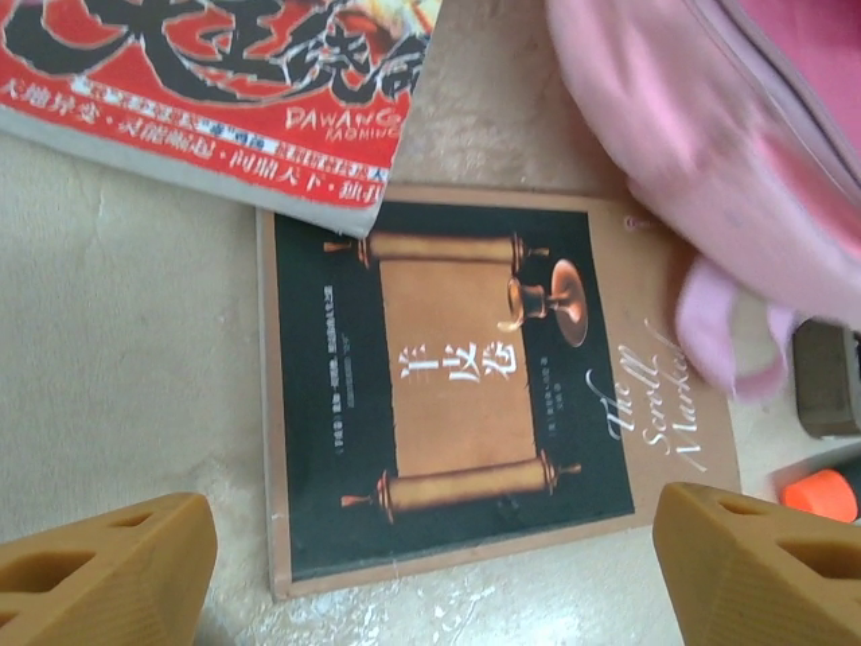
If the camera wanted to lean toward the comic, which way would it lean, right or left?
Left.
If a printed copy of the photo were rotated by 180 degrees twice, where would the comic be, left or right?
Left.
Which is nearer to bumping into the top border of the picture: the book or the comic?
The comic.
